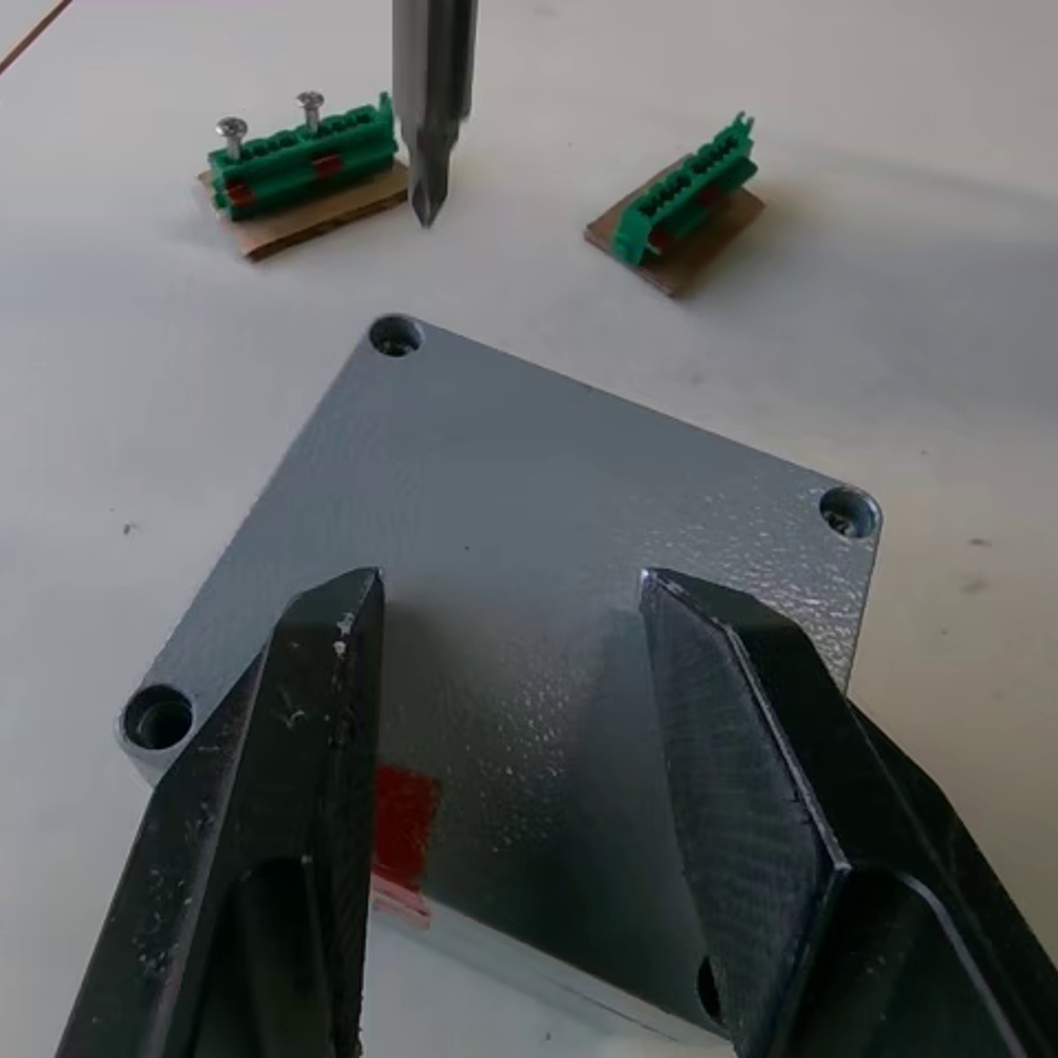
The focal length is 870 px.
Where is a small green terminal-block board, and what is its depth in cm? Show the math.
Pixel: (283, 170)
Edge pixels: (294, 128), (317, 195)
Size in the image = √((317 − 294)² + (195 − 128)²) = 71 px
Actual size ≈ 1.6 cm
Depth = focal length × actual size / size in the image = 870 × 1.6 / 71 = 19.6 cm
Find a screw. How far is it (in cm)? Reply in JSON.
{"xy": [230, 126], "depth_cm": 19.6}
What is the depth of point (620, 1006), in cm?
9.5
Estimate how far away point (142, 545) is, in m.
0.17
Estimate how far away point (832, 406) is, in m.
0.19
